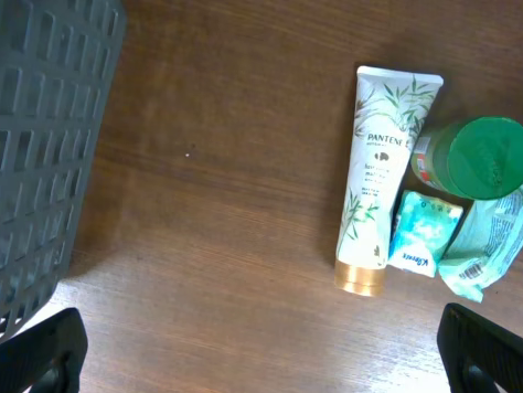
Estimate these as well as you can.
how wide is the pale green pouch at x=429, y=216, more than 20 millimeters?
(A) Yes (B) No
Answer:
(A) Yes
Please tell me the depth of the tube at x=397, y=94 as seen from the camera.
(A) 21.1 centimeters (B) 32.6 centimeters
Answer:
(B) 32.6 centimeters
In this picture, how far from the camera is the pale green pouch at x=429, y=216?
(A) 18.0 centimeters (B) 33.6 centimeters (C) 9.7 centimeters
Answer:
(B) 33.6 centimeters
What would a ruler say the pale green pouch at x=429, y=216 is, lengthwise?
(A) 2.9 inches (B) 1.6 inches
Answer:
(A) 2.9 inches
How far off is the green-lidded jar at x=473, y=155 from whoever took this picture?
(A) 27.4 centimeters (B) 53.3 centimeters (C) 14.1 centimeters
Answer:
(A) 27.4 centimeters
